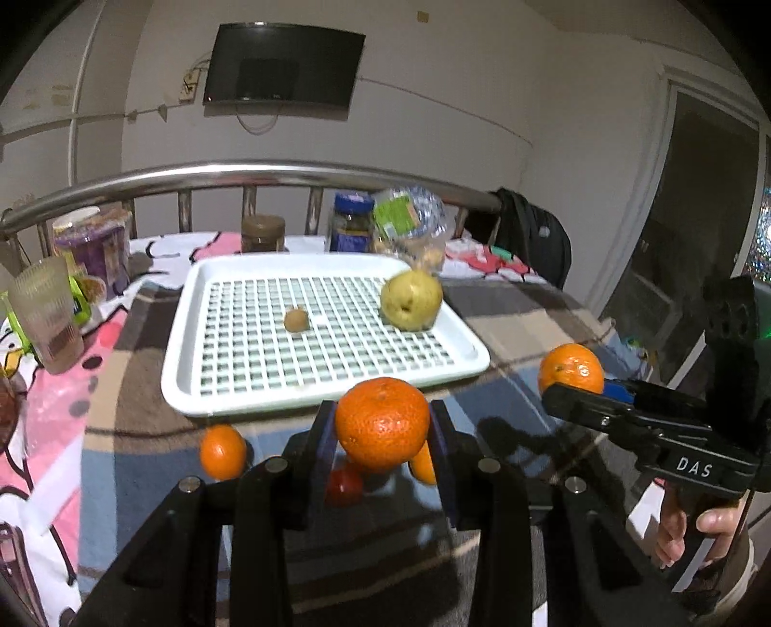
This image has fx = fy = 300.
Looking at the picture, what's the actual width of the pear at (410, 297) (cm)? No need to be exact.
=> About 7 cm
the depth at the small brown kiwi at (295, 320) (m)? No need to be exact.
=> About 0.29 m
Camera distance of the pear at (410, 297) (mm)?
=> About 310 mm
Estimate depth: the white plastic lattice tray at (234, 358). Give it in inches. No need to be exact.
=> About 10 in
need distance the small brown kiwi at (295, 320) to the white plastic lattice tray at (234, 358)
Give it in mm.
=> About 74 mm
